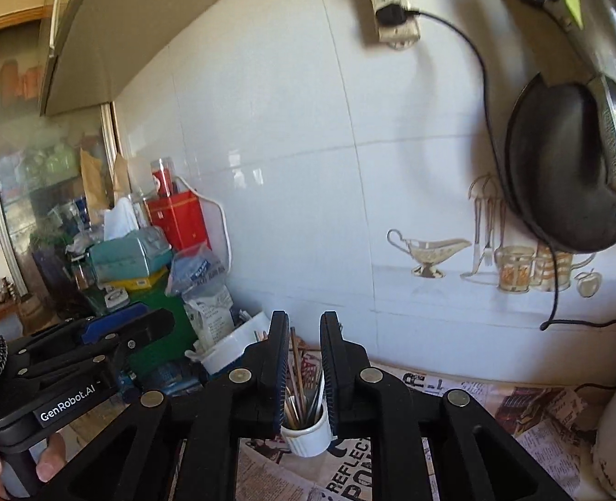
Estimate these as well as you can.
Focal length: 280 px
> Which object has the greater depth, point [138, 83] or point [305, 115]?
Point [138, 83].
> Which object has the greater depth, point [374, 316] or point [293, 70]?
Point [374, 316].
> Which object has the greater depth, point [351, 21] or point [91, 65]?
Point [91, 65].
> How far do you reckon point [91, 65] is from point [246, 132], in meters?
0.490 meters.
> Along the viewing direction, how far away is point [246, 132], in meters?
0.508 meters.
